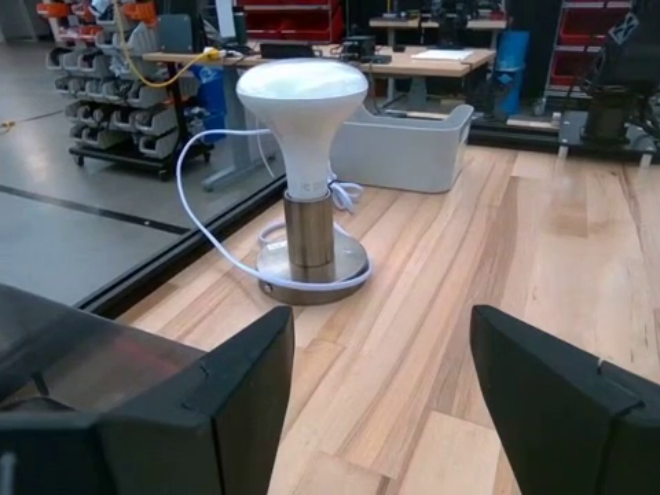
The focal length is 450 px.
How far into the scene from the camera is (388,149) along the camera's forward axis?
537mm

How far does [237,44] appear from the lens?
2648mm

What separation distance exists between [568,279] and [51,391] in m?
0.400

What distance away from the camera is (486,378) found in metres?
0.096

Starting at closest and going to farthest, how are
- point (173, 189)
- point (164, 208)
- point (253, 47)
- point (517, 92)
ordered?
point (253, 47) < point (164, 208) < point (173, 189) < point (517, 92)

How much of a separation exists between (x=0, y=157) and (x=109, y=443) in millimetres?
4505

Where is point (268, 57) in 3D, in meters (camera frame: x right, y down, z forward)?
(-0.308, -0.967, 2.276)

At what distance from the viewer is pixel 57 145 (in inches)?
152.74

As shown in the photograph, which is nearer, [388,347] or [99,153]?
[388,347]

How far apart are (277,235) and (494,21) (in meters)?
3.839

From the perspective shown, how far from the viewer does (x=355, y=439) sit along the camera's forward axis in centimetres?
25.2

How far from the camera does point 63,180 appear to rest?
10.340 ft

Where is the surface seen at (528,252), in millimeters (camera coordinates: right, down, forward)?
(192, 5, 422)

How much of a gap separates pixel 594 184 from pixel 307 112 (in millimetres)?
445

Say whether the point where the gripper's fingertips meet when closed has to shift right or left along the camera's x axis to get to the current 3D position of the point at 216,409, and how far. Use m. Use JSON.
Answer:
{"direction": "left", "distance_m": 0.029}

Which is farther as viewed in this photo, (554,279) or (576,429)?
(554,279)

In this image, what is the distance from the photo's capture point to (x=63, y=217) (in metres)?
2.631

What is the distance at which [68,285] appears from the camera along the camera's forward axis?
2010mm

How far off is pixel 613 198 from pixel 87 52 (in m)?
3.326

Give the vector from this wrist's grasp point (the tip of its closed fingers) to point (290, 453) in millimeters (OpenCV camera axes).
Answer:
(-36, 94, 137)

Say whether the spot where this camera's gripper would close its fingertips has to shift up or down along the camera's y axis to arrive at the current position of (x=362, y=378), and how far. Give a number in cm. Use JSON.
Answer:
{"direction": "down", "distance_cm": 6.6}

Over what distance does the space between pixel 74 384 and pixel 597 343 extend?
0.348 metres

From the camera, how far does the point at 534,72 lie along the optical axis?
3.656m

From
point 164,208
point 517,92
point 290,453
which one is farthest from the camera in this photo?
point 517,92

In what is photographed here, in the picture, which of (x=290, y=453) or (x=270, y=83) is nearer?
(x=290, y=453)

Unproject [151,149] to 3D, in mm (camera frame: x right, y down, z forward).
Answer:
(-1221, -676, 3106)

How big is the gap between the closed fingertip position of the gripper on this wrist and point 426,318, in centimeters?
24.5
